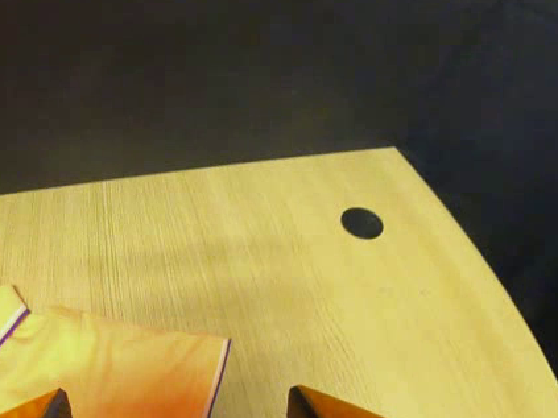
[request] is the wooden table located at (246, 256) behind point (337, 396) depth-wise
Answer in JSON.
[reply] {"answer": true}
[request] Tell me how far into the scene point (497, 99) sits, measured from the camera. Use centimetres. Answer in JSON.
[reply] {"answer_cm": 56.9}
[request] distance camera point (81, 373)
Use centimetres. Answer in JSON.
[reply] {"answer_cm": 31.5}
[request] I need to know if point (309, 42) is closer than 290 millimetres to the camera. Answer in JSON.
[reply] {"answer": false}
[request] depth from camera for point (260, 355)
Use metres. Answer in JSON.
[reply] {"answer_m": 0.361}
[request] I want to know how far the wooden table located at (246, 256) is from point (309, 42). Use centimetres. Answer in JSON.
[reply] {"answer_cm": 26.5}
